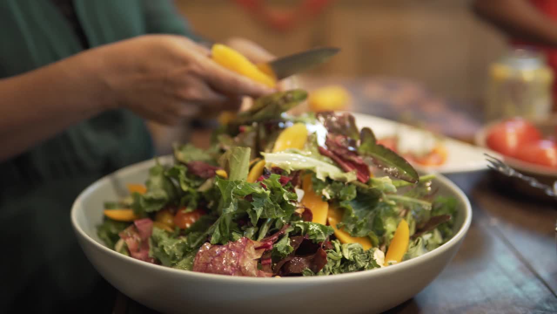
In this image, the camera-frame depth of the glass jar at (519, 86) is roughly 99.5 cm.
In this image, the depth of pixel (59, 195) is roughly 74.7 cm.
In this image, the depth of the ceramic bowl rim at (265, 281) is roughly 45.8 cm.
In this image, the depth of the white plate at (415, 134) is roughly 86.1 cm.
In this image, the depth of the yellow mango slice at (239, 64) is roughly 61.7 cm.
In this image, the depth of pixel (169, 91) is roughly 61.9 cm.
